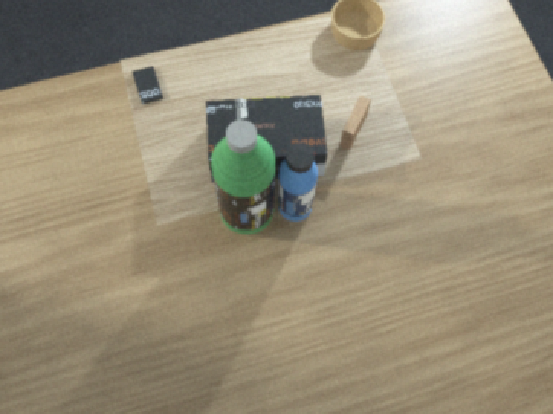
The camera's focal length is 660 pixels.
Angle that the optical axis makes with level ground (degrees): 67 deg
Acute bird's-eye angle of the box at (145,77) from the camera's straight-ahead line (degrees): 21 deg
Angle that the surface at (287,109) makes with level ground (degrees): 0 deg
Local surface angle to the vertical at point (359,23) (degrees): 90 deg
